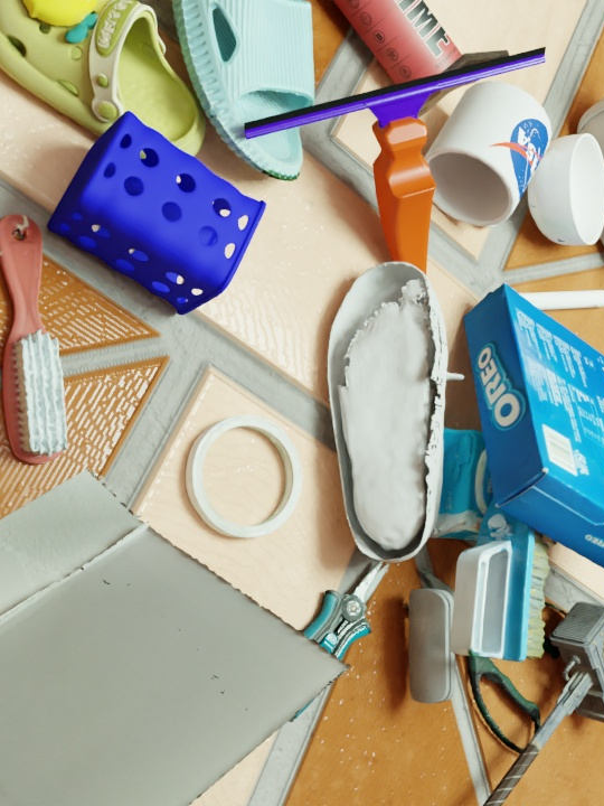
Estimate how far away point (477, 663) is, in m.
0.881
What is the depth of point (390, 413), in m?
0.795
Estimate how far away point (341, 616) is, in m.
0.789
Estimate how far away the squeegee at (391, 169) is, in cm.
84.1
